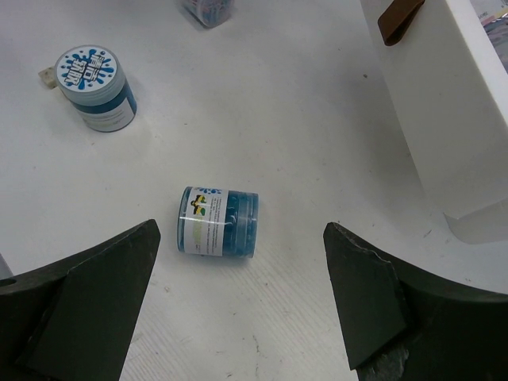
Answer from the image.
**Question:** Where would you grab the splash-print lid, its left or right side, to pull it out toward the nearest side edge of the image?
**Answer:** left

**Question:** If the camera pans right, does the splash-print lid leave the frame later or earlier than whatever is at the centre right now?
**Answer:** earlier

